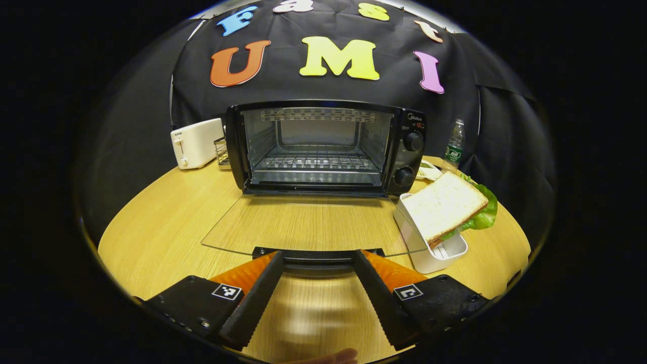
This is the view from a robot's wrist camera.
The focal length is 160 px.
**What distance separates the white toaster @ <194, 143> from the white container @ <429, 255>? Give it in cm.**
Approx. 57.9 cm.

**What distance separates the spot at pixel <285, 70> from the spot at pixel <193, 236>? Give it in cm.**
Approx. 66.9 cm.

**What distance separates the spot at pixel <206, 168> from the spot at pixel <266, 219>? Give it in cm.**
Approx. 34.4 cm.

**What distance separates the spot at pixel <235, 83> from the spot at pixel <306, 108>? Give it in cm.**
Approx. 55.3 cm.

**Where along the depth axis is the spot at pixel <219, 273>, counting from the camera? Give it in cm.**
Approx. 13.8 cm.

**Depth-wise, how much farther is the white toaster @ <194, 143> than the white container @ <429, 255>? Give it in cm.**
Approx. 21.9 cm.

